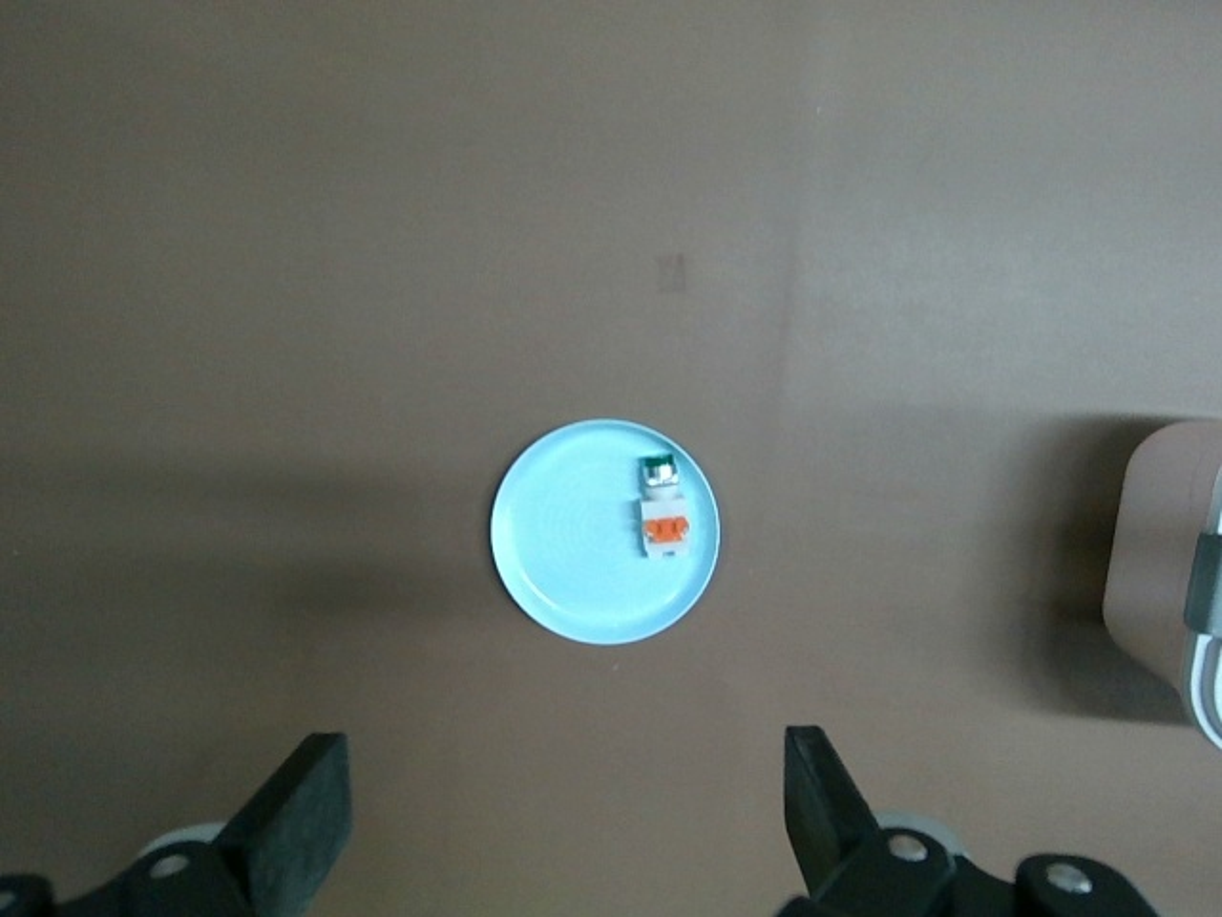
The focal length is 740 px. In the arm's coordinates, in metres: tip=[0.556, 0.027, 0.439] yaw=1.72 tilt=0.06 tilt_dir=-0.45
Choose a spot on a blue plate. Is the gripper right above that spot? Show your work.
Blue plate: pixel (569, 558)
Where the gripper would land: (622, 470)
Gap right in the picture ≈ -0.044 m
Gap up in the picture ≈ -0.073 m
Picture right, in the arm's axes = (cos(yaw), sin(yaw)) = (cos(1.72), sin(1.72)) = (-0.149, 0.989)
Picture up, in the arm's axes = (-sin(yaw), cos(yaw)) = (-0.989, -0.149)
Move = gap right × picture right + gap up × picture up = -0.044 × (-0.149, 0.989) + (-0.073) × (-0.989, -0.149) = (0.079, -0.033) m
Target = tip + move = (0.556, 0.027) + (0.079, -0.033) = (0.635, -0.006) m
Distance to move = √(0.079² + (-0.033)²) = 0.086 m
Lined up (within 0.02 m)? 0.086 ≥ 0.02, so no
